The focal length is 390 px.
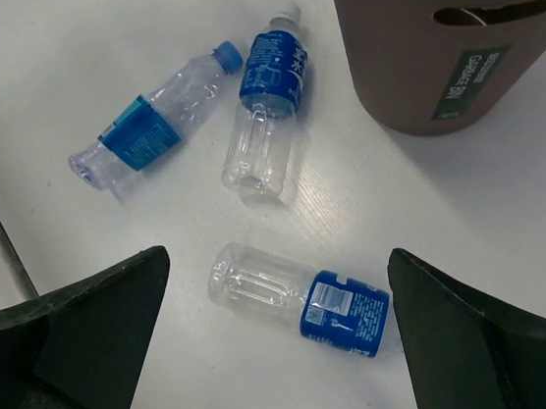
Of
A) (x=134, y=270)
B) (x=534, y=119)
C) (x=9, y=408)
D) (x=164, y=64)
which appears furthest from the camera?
(x=164, y=64)

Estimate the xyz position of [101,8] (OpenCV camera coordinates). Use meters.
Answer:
(-0.231, -0.265, 0.529)

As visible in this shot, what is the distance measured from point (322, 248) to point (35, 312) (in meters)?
0.33

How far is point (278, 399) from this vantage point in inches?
15.07

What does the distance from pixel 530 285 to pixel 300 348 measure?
22.6 cm

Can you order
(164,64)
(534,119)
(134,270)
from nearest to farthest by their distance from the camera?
(134,270), (534,119), (164,64)

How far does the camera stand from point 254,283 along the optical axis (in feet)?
1.34

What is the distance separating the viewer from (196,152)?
0.45 metres

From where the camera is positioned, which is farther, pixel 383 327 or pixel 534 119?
pixel 534 119

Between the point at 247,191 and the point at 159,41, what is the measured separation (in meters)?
0.25

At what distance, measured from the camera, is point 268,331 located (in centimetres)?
39.7

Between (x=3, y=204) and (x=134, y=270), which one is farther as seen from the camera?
(x=3, y=204)

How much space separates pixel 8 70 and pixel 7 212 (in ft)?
0.67

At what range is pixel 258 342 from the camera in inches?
15.66

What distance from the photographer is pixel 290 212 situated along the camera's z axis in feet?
1.36

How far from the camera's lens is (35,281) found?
0.48 meters

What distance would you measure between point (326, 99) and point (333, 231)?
14.7cm

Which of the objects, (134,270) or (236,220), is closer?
(134,270)

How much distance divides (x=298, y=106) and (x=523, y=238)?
25.6 centimetres

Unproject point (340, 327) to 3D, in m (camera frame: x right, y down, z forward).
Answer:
(0.057, 0.104, 0.322)

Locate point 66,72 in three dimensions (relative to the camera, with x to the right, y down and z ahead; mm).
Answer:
(-276, -177, 525)

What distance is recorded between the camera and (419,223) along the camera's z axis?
1.238ft

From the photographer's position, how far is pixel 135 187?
467 millimetres
